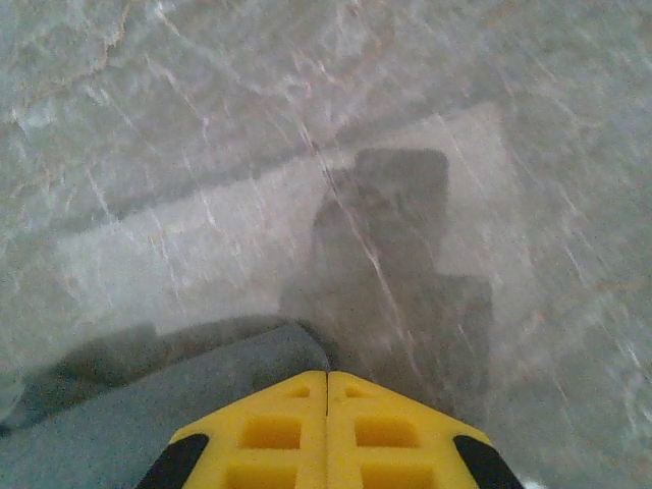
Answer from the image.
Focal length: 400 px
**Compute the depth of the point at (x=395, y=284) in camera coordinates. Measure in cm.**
About 9.5 centimeters

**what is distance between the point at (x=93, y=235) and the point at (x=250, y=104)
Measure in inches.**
About 2.1 inches

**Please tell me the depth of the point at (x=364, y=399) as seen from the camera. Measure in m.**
About 0.076 meters

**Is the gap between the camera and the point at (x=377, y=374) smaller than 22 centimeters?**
Yes

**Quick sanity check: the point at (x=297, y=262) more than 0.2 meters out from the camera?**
No

